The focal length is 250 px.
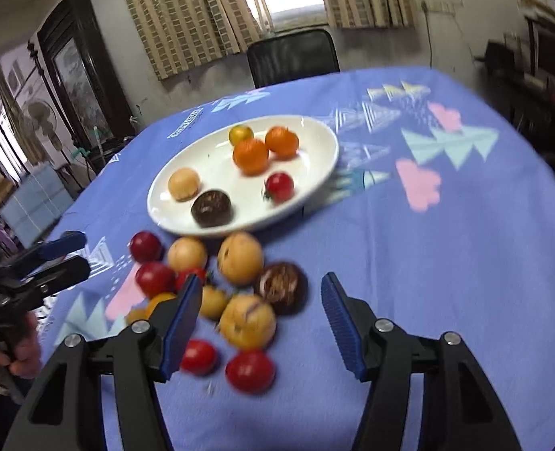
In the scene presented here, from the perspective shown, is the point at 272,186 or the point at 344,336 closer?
the point at 344,336

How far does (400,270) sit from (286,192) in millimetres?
134

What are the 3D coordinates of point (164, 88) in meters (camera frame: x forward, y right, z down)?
(1.325, -0.742, -0.904)

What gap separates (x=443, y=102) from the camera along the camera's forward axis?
0.325 m

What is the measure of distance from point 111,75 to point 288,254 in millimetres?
1787

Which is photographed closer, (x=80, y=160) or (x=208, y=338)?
(x=208, y=338)

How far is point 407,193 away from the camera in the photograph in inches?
8.96

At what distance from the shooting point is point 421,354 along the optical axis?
6.6cm

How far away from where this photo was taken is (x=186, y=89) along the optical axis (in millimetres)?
1327

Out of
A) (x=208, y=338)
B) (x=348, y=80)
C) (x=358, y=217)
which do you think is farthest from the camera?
(x=348, y=80)

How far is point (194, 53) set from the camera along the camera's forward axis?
1114mm

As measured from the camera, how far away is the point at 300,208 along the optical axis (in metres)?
0.256

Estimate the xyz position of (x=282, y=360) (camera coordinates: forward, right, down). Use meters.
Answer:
(0.154, 0.004, 0.094)

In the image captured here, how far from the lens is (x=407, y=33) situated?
89.3cm

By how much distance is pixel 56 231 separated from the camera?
39.3 centimetres

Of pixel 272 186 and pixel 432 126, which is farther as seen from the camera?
pixel 432 126

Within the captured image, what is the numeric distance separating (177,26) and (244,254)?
1.484 metres

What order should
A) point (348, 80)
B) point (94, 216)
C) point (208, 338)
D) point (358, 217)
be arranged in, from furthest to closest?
point (348, 80) → point (94, 216) → point (358, 217) → point (208, 338)

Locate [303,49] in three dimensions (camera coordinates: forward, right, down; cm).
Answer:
(93.8, 13.2, -81.8)

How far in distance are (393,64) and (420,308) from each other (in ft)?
4.690

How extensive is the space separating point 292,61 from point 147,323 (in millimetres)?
1226

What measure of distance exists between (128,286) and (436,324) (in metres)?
0.298

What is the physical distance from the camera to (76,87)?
1.106 meters
